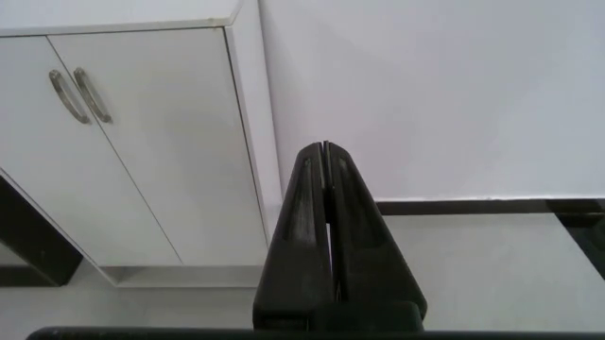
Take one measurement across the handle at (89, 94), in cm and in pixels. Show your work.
True span ~ 10.6 cm
Opposite edges: (75, 70), (105, 122)
Span in the image = sqrt((105 - 75)**2 + (122 - 70)**2) = 60 px
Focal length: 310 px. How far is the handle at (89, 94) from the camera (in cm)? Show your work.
Depth = focal length * true span / span in the image = 310 * 10.6 / 60 = 54.8 cm
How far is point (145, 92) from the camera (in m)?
0.545
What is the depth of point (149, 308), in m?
1.008
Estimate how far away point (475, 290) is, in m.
0.990
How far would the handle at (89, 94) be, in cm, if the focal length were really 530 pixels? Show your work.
Depth = focal length * true span / span in the image = 530 * 10.6 / 60 = 93.6 cm
